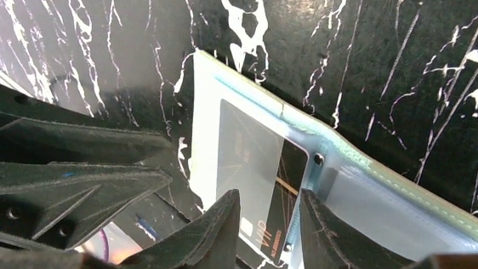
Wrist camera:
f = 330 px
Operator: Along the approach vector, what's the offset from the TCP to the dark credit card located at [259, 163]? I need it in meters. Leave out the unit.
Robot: 0.022
